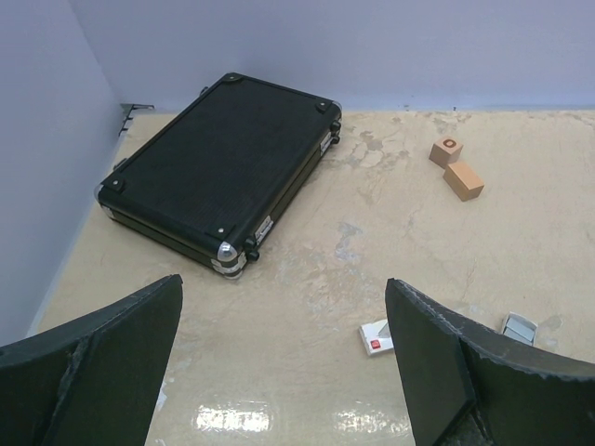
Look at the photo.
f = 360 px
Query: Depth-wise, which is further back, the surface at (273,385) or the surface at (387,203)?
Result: surface at (387,203)
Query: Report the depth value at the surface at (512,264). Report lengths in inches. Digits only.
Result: 16.9
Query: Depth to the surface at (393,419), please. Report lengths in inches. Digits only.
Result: 13.2
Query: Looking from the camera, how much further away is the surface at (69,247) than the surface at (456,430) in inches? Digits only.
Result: 15.3
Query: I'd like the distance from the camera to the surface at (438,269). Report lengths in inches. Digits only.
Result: 16.8
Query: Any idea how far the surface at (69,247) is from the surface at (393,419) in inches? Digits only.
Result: 17.4
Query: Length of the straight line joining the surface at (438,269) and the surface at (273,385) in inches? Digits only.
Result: 8.9
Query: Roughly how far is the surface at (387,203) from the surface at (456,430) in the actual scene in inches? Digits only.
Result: 16.5
